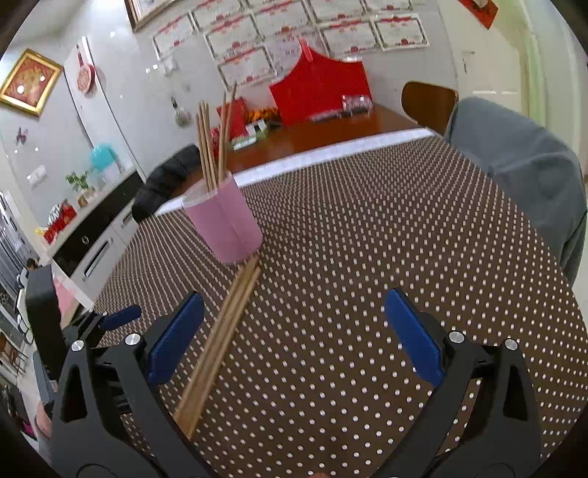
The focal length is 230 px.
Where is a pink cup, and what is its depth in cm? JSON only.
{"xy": [221, 216], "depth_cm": 27.5}
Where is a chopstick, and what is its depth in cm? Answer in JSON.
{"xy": [235, 304], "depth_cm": 24.6}
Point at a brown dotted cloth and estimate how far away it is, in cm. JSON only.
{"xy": [317, 387], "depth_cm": 15.5}
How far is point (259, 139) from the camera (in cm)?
87.2
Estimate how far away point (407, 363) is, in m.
0.144
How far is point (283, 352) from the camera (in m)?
0.191
